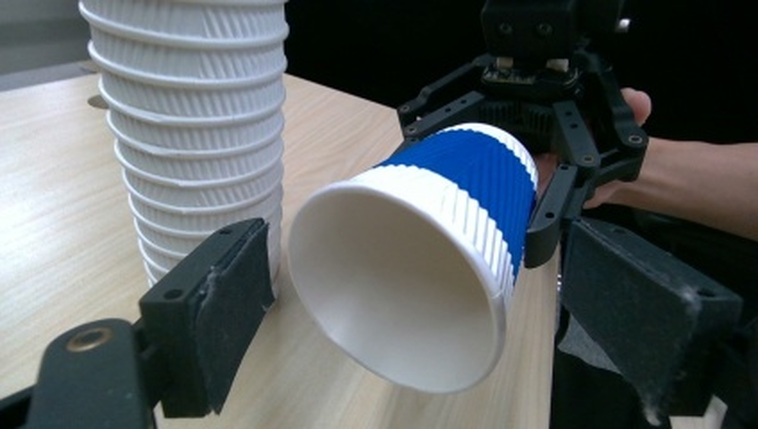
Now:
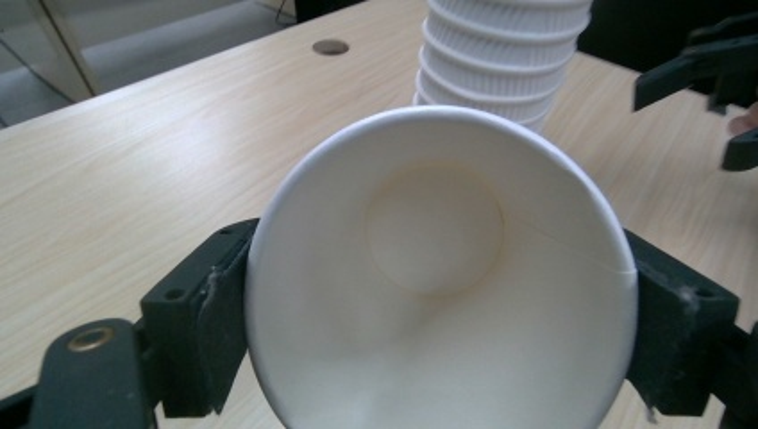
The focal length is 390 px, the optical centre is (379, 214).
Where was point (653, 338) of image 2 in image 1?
on the gripper
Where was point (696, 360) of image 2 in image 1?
on the gripper
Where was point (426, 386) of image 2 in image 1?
out of view
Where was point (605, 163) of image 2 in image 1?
hidden
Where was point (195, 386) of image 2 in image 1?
on the gripper
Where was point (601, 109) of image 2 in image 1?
hidden
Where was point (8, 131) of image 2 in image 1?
out of view
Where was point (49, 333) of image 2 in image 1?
out of view
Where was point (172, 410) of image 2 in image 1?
on the gripper
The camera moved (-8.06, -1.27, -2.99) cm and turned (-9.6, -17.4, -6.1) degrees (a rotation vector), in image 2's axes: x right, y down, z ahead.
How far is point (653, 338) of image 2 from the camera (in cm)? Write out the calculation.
In image 1: it moves with the camera, so can't triangulate
Depth by eye ≈ 6.9 cm
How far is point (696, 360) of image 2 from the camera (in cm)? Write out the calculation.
In image 1: it moves with the camera, so can't triangulate
Depth by eye ≈ 6.4 cm
